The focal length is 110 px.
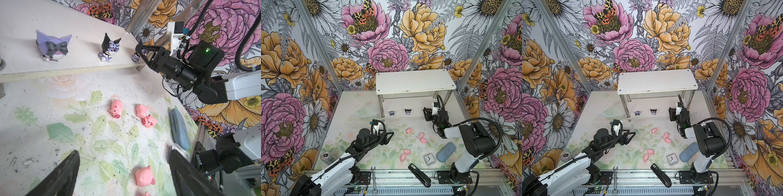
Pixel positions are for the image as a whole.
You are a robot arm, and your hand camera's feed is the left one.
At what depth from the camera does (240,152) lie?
33.7 centimetres

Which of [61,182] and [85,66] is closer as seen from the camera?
[61,182]

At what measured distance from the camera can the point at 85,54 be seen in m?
0.244

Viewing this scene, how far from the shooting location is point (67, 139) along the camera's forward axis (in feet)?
0.649

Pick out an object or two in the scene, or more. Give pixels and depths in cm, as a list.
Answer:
- lavender-hooded figurine (52,46): 15.1 cm
- black-eared figurine (110,47): 24.3 cm

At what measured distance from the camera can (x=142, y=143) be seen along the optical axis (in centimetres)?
31.1

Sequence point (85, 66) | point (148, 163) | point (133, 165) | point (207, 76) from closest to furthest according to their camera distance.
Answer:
point (85, 66) → point (133, 165) → point (148, 163) → point (207, 76)

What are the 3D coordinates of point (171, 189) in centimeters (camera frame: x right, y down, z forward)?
(10.5, 22.1, 29.6)

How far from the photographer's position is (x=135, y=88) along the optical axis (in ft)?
1.402

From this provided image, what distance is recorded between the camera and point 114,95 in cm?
33.6

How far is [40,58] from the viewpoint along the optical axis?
0.561 ft

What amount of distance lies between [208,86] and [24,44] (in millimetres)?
414

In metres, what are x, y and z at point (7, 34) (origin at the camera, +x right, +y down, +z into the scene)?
(-0.189, -0.090, 0.156)

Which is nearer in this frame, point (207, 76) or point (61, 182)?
point (61, 182)

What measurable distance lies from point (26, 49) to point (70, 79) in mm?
106

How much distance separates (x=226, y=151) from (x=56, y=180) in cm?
45.8

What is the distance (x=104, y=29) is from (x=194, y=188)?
428 millimetres

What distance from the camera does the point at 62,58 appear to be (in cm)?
20.0
